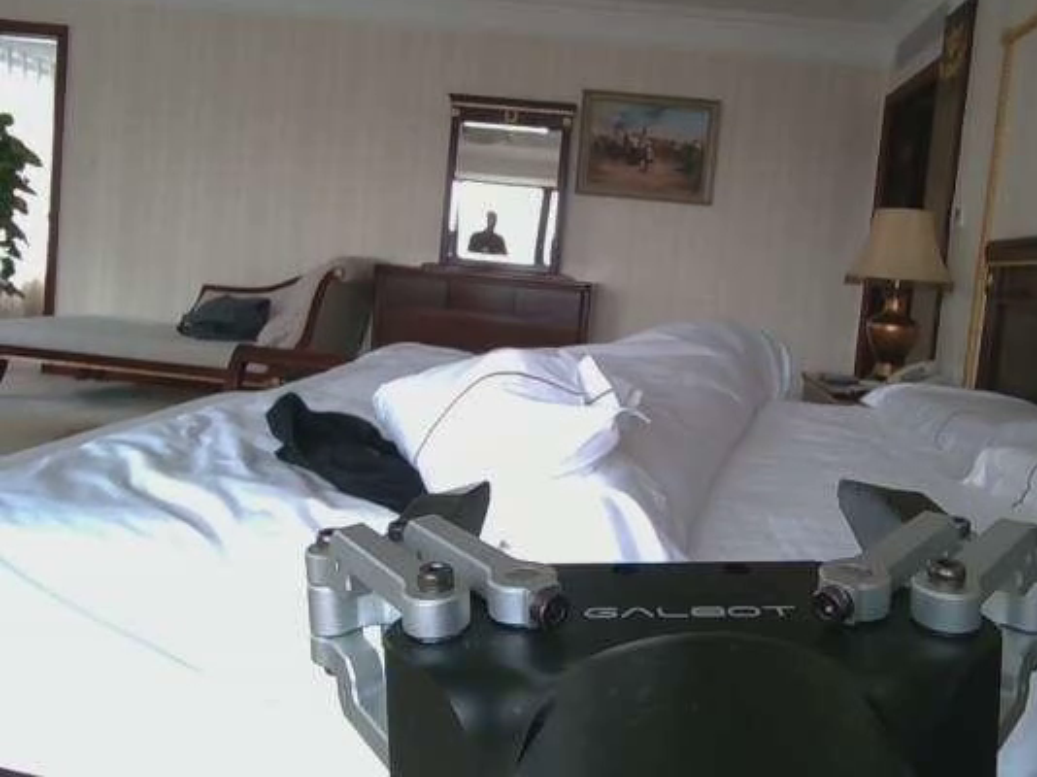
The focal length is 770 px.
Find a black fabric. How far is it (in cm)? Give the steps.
Location: (218, 319)
Edge pixels: (184, 315), (267, 320)
Span in the image = sqrt((267 - 184)^2 + (320 - 315)^2) = 83 px
True span ≈ 43.1 cm
Depth = focal length * true span / span in the image = 770 * 43.1 / 83 = 399.8 cm
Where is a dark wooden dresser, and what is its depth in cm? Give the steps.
Location: (437, 305)
Edge pixels: (376, 305), (589, 314)
Span in the image = sqrt((589 - 376)^2 + (314 - 305)^2) = 213 px
True span ≈ 114.1 cm
Depth = focal length * true span / span in the image = 770 * 114.1 / 213 = 412.5 cm
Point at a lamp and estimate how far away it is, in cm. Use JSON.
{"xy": [900, 253], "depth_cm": 307.8}
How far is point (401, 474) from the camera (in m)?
1.034
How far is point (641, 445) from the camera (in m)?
1.114
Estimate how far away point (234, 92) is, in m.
4.510
